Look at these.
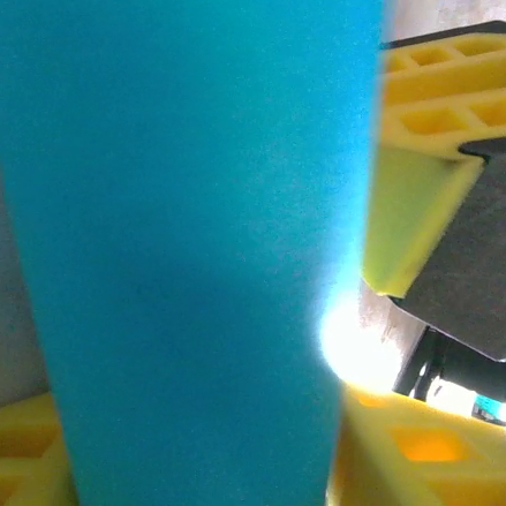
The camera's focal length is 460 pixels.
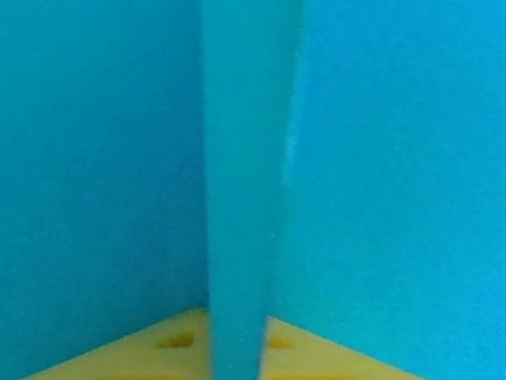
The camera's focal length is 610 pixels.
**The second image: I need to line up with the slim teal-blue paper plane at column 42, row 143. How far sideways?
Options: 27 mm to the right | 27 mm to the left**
27 mm to the left

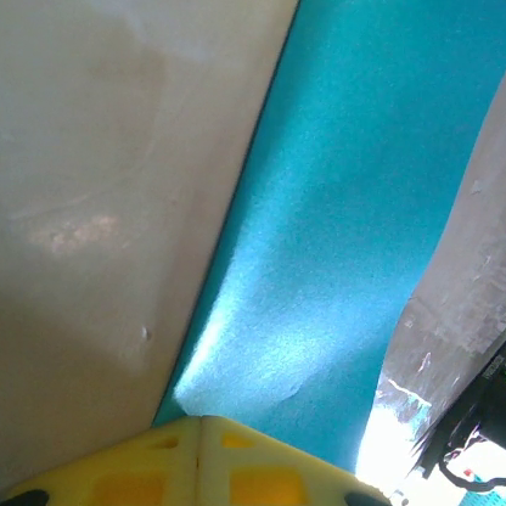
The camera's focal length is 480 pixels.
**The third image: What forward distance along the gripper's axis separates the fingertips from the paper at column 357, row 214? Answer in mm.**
22 mm

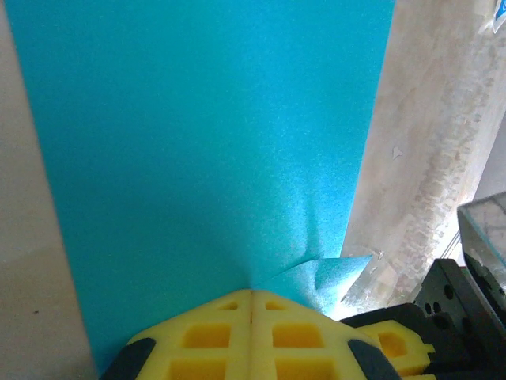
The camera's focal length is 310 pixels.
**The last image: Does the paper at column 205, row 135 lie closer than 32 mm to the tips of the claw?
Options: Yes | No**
No

